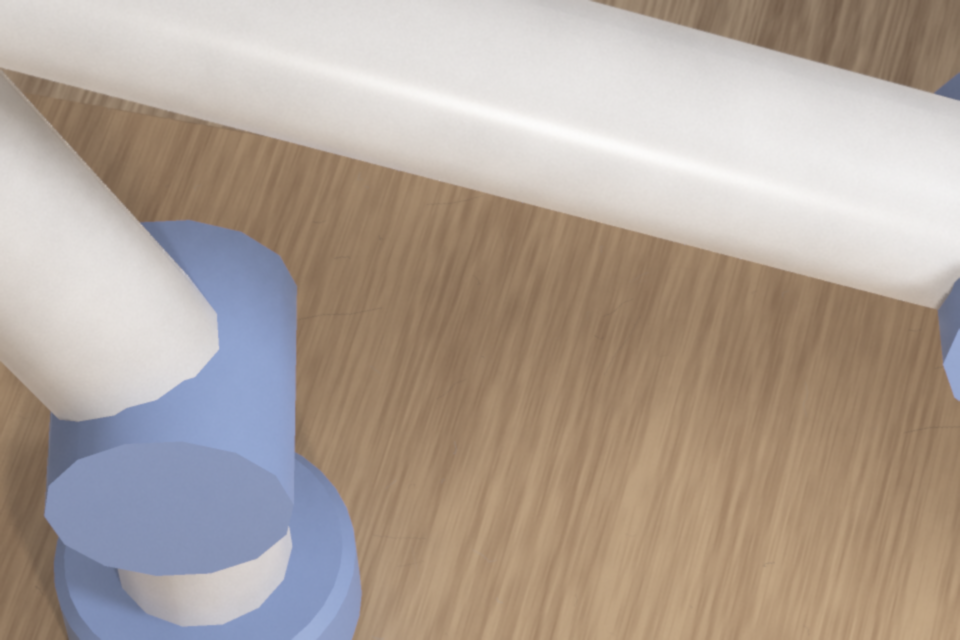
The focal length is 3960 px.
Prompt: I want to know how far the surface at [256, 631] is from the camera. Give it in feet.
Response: 4.3

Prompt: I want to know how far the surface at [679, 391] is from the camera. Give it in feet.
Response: 4.6

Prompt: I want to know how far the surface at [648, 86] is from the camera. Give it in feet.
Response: 3.5

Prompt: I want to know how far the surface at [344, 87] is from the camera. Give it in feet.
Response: 3.5

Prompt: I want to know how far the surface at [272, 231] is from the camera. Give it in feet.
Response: 4.7

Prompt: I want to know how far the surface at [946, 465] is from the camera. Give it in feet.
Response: 4.5

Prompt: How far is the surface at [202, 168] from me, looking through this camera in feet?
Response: 4.8

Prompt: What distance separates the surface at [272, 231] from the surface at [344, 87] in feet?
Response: 1.3

